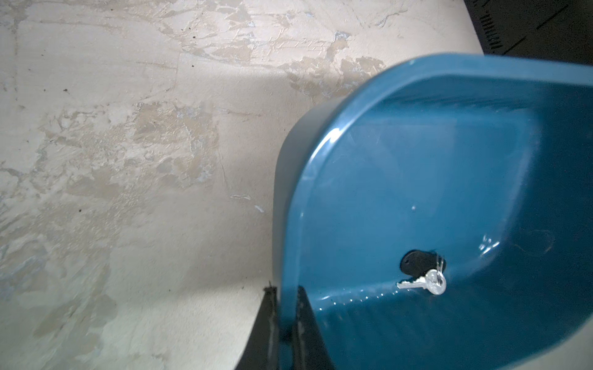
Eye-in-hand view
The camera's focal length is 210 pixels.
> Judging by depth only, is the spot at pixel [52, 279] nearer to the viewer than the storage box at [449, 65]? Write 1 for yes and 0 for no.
0
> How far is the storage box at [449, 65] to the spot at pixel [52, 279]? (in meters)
0.246
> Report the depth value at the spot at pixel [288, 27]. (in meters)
0.243
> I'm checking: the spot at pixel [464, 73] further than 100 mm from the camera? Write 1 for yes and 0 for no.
0
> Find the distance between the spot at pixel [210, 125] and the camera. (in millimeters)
194
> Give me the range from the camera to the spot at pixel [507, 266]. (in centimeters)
17.1
